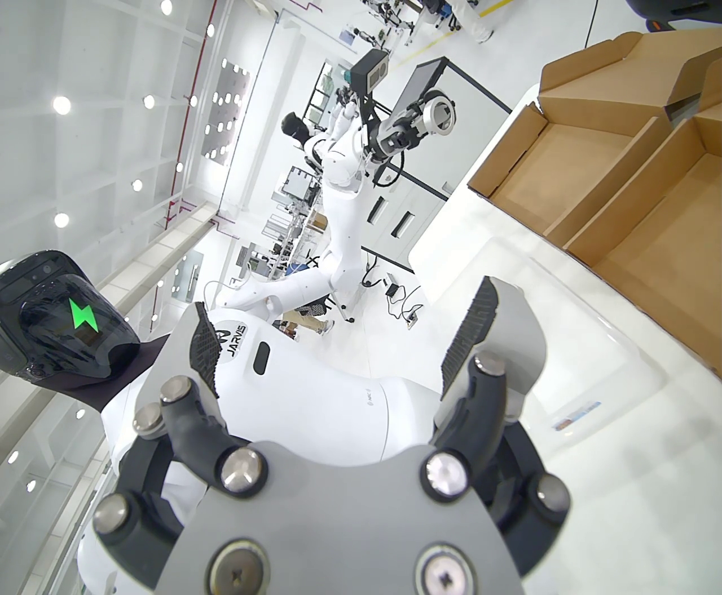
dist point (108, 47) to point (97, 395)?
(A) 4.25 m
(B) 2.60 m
(A) 4.25 m
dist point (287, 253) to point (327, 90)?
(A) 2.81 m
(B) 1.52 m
(A) 2.81 m
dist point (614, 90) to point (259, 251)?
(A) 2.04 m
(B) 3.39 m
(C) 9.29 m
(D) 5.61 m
(D) 5.61 m
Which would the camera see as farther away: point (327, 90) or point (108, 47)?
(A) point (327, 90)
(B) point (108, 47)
(A) point (327, 90)
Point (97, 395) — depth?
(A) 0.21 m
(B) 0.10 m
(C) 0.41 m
(C) 0.41 m
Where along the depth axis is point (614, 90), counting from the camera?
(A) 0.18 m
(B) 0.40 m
(B) 0.40 m
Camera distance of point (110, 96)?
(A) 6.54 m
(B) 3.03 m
(B) 3.03 m
